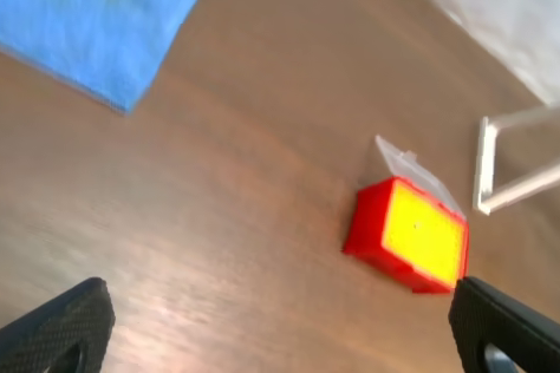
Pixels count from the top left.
- What depth would a depth sensor at the camera report for the cloth at (69,7)? I need it in centimeters.
- ~33.8 cm
- Is the tip box at (410,235)'s width under 4.1 cm? Yes or no?
- no
- What's the end-to-end length of the tip box at (410,235)? I need it in centimeters.
- ~13.9 cm
